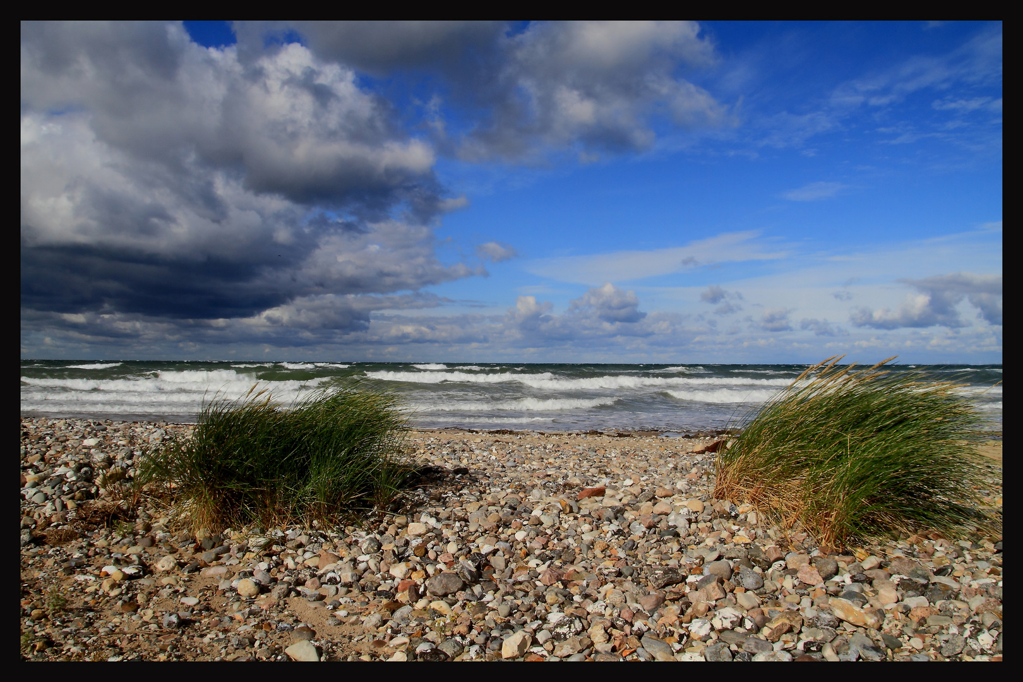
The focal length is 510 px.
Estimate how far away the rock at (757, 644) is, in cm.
310.7
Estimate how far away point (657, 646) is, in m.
3.129
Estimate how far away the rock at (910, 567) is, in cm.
389.8
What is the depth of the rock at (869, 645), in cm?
306.4
